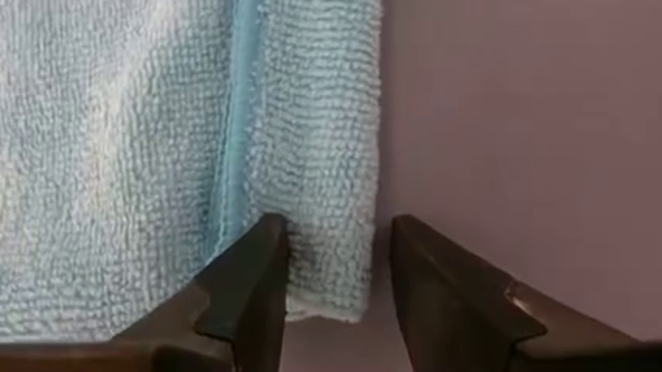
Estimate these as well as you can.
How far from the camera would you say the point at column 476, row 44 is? 10.5 centimeters, roughly.
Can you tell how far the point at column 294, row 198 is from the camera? Roughly 10.3 centimeters from the viewpoint.
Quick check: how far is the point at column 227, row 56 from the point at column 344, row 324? ~6.3 centimeters
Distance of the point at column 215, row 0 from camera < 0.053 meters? no
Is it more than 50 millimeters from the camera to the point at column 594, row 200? yes
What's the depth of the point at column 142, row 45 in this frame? Roughly 10.6 centimeters from the viewpoint.
